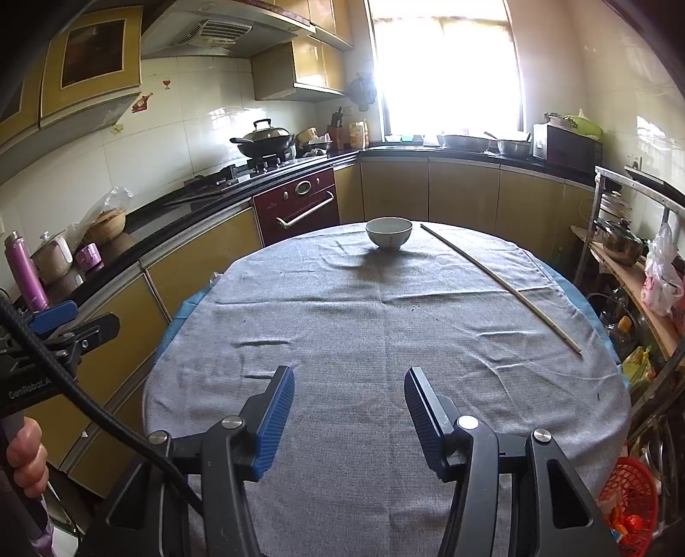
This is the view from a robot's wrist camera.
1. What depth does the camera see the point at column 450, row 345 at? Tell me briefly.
From the lens, the point at column 450, row 345 is about 363 mm away.
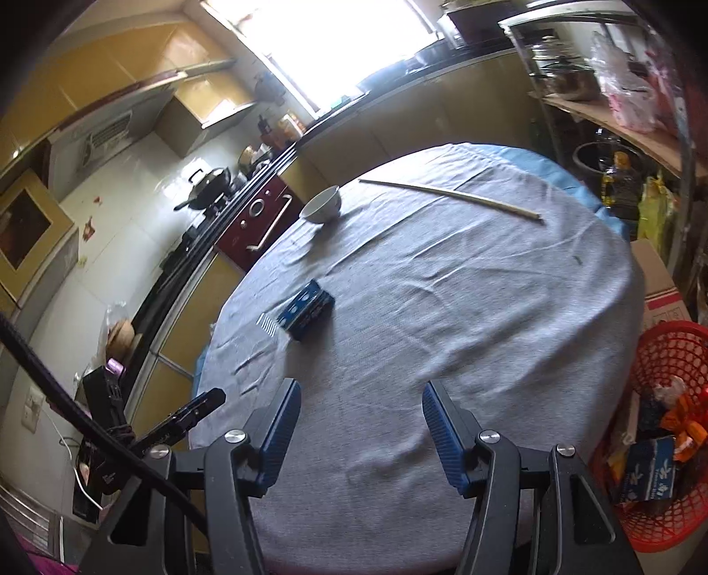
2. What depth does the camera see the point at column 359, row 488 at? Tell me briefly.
From the lens, the point at column 359, row 488 is about 221 mm away.
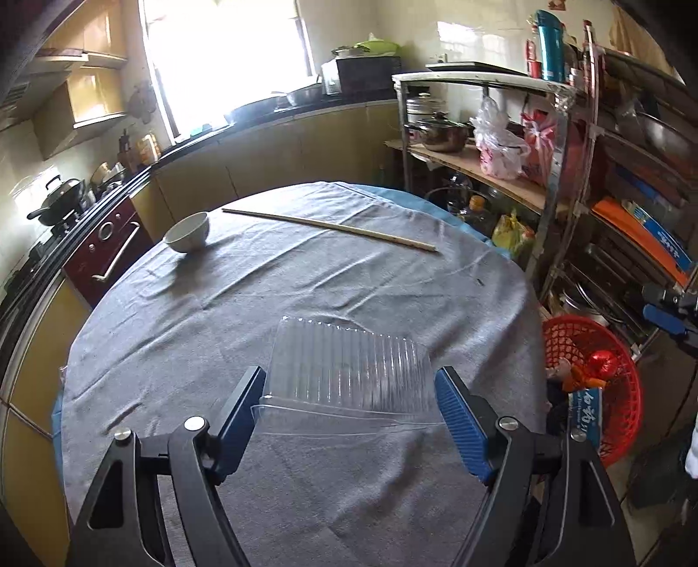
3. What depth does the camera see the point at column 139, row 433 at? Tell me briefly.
From the lens, the point at column 139, row 433 is about 232 mm away.
